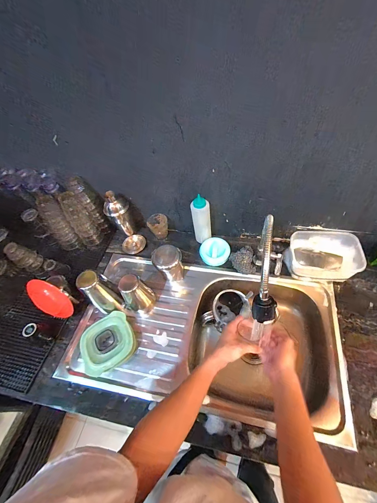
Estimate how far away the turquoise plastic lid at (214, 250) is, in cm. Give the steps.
Endpoints: (199, 251), (230, 251)
Physical span ≈ 11.0 cm
Span in pixels = 230 − 199 = 31 px
Focal length ≈ 220 px
Depth = focal length × physical span ÷ span in pixels = 220 × 11.0 ÷ 31 = 78.1 cm
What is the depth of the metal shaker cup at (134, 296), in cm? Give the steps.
Endpoints: (119, 280), (151, 309)
Physical span ≈ 12.8 cm
Span in pixels = √((151 − 119)² + (309 − 280)²) = 43 px
Depth = focal length × physical span ÷ span in pixels = 220 × 12.8 ÷ 43 = 65.5 cm
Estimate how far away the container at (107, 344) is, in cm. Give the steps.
Endpoints: (80, 358), (132, 328)
Physical span ≈ 16.7 cm
Span in pixels = √((132 − 80)² + (358 − 328)²) = 60 px
Depth = focal length × physical span ÷ span in pixels = 220 × 16.7 ÷ 60 = 61.2 cm
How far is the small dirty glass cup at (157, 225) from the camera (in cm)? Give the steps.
Endpoints: (159, 213), (159, 240)
Physical span ≈ 10.1 cm
Span in pixels = 240 − 213 = 27 px
Depth = focal length × physical span ÷ span in pixels = 220 × 10.1 ÷ 27 = 82.3 cm
